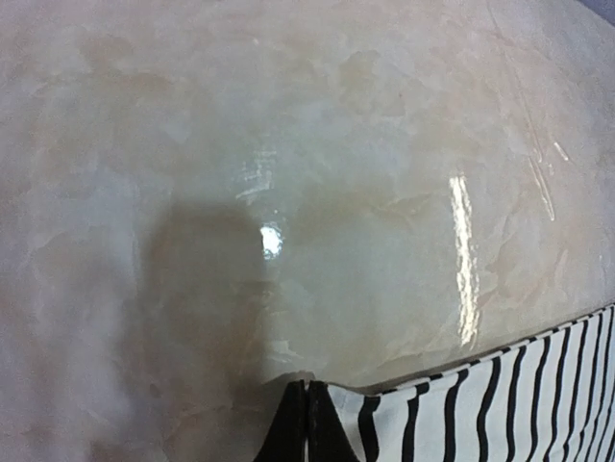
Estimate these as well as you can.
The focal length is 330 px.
I'm checking: the point at (445, 219) further than 54 millimeters from the camera? Return a boolean. -> True
distance from the point at (361, 379) to the point at (445, 219)? Reply in plain English. -> 65 millimeters
Tell me the distance from the camera to the point at (361, 379). Reply in plain English. -> 102 millimeters or so.
Determine the additional camera distance of the point at (558, 381) over the point at (152, 76). Reply in plain English. -> Roughly 25 millimeters.
Camera distance of the point at (477, 209)? Reply in plain English. -> Roughly 117 millimeters.
